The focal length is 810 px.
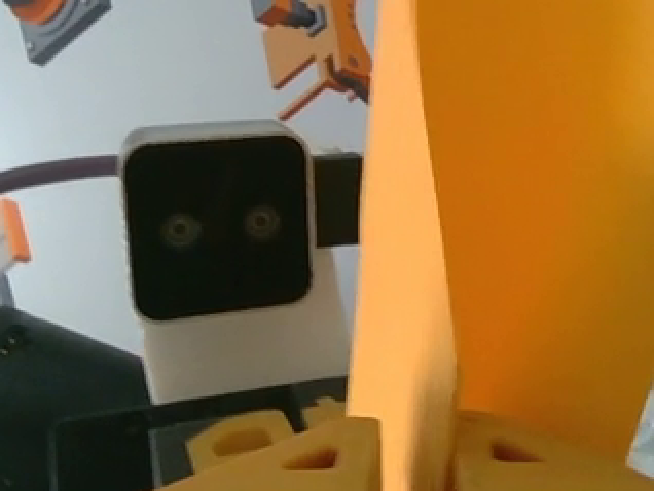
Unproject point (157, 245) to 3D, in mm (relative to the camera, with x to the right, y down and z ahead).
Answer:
(-37, 0, 184)

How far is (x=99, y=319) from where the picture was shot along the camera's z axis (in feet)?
2.327

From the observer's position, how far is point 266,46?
64.0cm

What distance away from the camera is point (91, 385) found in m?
0.256

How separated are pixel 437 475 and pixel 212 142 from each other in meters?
0.115

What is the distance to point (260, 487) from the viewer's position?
3.03 inches

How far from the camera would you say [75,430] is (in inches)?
7.11

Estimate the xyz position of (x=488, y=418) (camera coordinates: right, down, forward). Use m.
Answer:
(0.018, 0.019, 0.090)

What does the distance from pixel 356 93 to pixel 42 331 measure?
429 millimetres

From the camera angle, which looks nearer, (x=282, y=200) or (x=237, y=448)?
(x=237, y=448)

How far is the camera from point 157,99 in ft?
2.147

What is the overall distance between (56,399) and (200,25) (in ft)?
1.455

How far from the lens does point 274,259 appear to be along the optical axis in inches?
7.61

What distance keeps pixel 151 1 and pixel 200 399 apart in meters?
0.508

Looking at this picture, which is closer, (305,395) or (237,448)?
(237,448)

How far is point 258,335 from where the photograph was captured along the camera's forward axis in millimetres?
196

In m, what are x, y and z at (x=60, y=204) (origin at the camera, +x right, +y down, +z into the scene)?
(-0.215, -0.035, 0.683)

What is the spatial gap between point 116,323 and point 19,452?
1.542ft

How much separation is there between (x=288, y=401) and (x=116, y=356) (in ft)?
0.331

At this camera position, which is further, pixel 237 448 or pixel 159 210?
pixel 159 210

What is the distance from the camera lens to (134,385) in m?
0.260
